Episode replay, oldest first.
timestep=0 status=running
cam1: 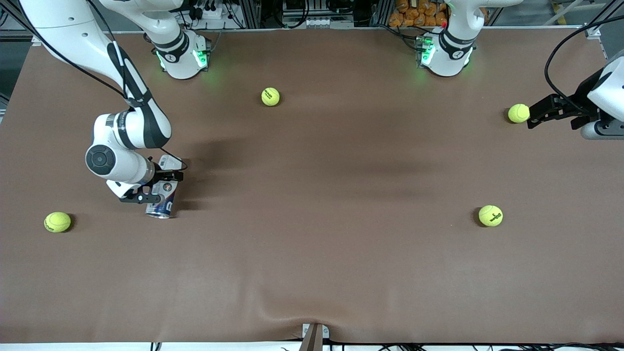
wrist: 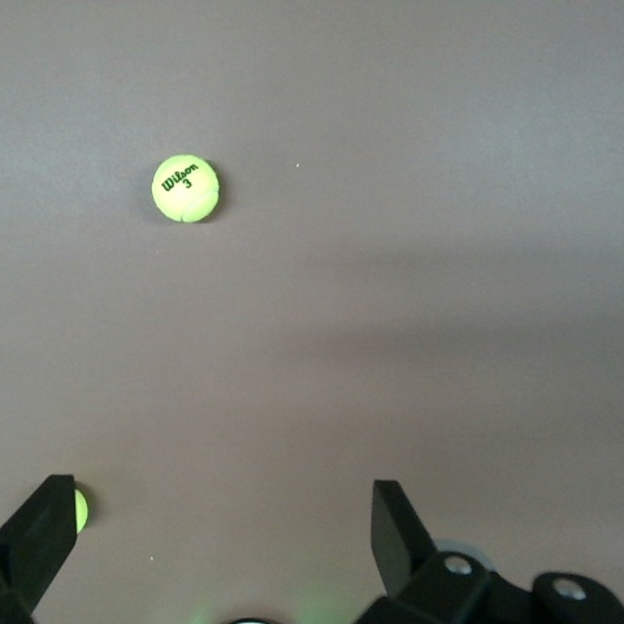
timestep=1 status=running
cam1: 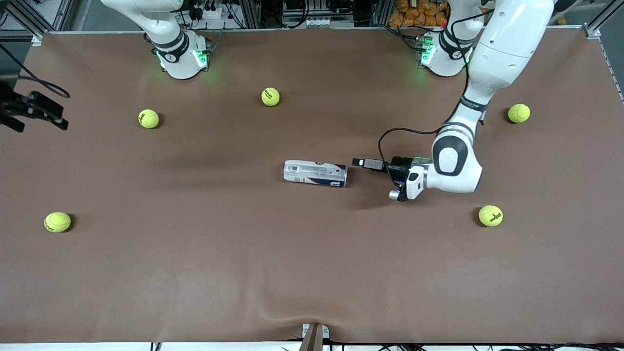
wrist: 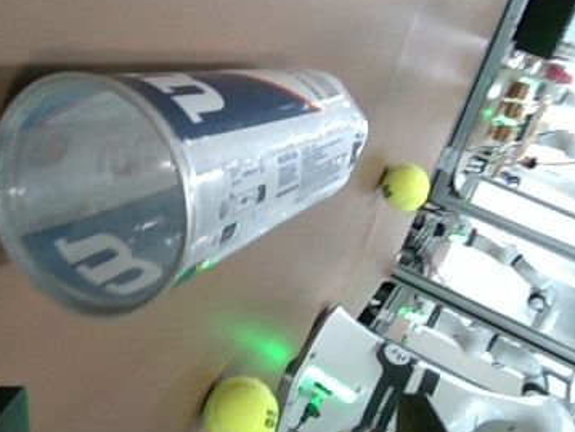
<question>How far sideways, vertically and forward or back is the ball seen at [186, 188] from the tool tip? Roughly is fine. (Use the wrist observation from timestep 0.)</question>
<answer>The move is 0.06 m to the left, 0.16 m up and 0.35 m forward.</answer>
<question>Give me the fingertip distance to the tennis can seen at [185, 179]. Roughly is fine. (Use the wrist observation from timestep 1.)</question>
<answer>The tennis can seen at [185, 179] is 0.07 m away.</answer>
